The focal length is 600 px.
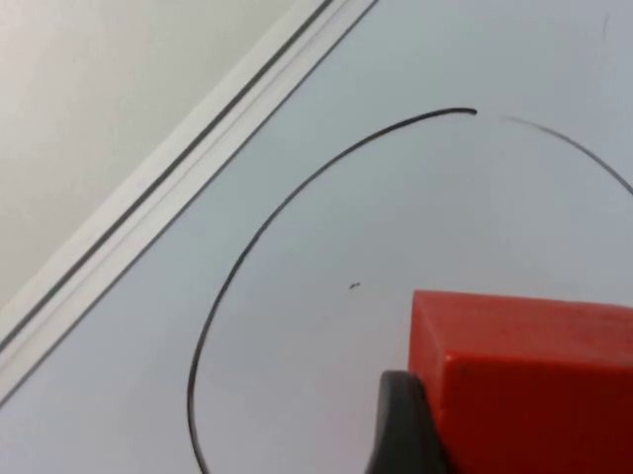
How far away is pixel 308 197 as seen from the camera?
175mm

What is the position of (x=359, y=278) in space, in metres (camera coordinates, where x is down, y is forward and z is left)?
(0.007, 0.169, -0.012)

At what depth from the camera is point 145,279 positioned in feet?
0.557

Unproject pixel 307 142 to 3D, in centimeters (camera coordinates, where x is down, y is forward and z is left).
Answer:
(-3.3, 17.9, 0.2)

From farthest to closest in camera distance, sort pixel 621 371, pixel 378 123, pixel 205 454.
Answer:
pixel 378 123 > pixel 205 454 > pixel 621 371

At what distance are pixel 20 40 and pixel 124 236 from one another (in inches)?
2.92

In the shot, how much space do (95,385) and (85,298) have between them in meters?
0.024

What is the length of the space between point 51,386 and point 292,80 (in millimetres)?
111

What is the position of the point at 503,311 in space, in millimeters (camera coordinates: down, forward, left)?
(11, 113, -35)

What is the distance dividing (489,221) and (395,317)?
3.9cm

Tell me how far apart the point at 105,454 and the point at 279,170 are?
0.091 meters

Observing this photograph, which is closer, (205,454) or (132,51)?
(205,454)

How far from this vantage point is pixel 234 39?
191 mm

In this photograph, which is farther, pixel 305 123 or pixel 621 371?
pixel 305 123

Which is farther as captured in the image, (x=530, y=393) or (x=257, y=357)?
(x=257, y=357)

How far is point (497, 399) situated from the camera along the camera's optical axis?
0.281 feet

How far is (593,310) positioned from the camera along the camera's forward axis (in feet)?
0.380

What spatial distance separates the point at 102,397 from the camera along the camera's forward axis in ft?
0.534

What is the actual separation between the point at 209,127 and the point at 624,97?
125mm

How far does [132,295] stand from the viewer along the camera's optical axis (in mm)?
169

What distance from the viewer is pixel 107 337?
0.166 metres

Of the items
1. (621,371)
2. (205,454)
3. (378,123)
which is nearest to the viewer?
(621,371)

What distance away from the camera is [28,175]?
0.180 meters
